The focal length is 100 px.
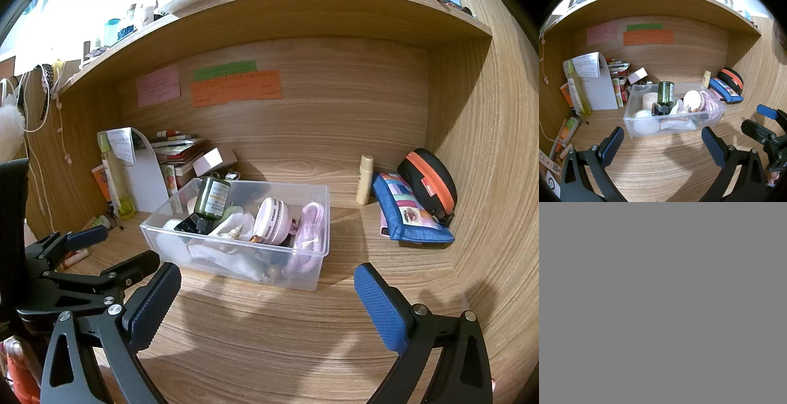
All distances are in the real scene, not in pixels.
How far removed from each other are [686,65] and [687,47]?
8.8 centimetres

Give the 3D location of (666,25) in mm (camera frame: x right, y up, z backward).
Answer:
(13, 305, -303)

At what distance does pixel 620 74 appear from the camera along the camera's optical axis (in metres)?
0.288

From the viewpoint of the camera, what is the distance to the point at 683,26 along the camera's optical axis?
1.015ft

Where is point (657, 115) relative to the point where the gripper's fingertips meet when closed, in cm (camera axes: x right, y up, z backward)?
(-1.1, 0.3, -6.6)

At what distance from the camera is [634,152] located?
196mm

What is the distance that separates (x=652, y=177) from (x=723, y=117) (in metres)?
0.296

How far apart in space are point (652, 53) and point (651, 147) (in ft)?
1.142

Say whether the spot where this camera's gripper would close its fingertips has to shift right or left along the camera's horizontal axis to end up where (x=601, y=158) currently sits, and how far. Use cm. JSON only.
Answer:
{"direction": "left", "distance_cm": 5.0}

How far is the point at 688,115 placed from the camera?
8.11 inches

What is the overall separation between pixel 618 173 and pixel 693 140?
7.99 inches

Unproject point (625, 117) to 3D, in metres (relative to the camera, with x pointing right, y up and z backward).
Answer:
(-0.079, -0.035, -0.185)

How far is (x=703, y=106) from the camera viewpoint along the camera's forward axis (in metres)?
0.246

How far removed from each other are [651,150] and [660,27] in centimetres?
42.6

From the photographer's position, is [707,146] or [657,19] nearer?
[707,146]

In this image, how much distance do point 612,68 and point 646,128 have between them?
22.9 centimetres

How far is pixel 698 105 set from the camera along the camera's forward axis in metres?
0.234

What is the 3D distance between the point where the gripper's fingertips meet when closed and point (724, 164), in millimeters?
95

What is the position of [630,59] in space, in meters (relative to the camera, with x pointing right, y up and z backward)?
(-0.139, 0.172, -0.361)

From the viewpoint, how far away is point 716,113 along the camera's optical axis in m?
0.219

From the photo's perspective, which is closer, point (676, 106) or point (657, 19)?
point (676, 106)

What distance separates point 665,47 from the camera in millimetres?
357

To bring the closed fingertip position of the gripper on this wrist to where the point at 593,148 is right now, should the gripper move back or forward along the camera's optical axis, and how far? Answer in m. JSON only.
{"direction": "back", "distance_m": 0.070}

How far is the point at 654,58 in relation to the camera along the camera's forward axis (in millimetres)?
379

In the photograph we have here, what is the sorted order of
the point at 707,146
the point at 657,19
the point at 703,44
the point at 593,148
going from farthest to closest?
the point at 703,44
the point at 657,19
the point at 707,146
the point at 593,148

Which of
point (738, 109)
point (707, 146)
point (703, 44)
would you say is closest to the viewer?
point (707, 146)

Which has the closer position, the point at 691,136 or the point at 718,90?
the point at 691,136
